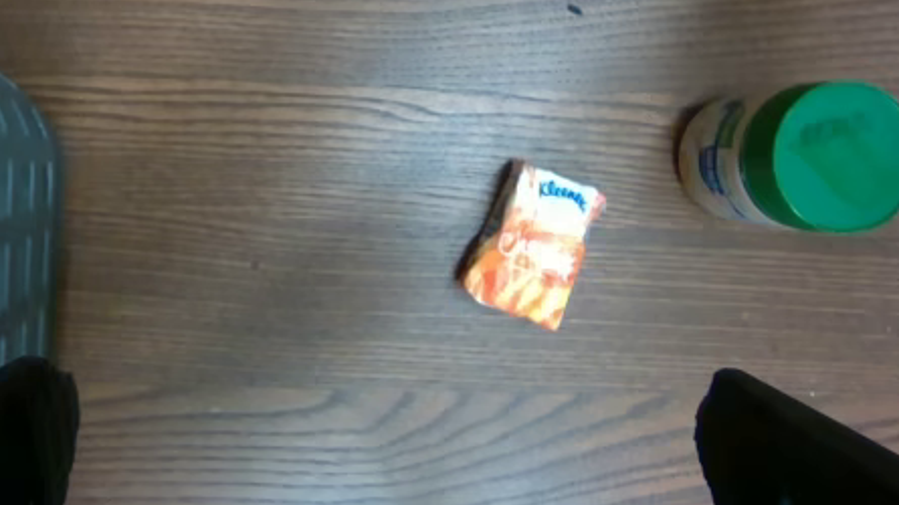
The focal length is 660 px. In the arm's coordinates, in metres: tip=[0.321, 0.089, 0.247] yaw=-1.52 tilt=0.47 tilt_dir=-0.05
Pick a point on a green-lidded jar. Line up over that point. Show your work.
Green-lidded jar: at (798, 156)
Going straight down, the gripper lands at: (355, 234)
Offset right in the image ~ 0.185 m
Offset up in the image ~ 0.042 m
Image right, in the arm's axes = (cos(yaw), sin(yaw)) = (cos(-1.52), sin(-1.52)) = (0.051, -0.999)
Image up, in the arm's axes = (-sin(yaw), cos(yaw)) = (0.999, 0.051)
Move = offset right * image right + offset up * image up = 0.185 * (0.051, -0.999) + 0.042 * (0.999, 0.051) = (0.051, -0.183) m
Goal = tip + move = (0.321, 0.089) + (0.051, -0.183) = (0.372, -0.094) m
Distance to move = sqrt(0.051**2 + (-0.183)**2) = 0.190 m
Lined up to begin with (within 0.02 m)? 0.190 >= 0.02, so no
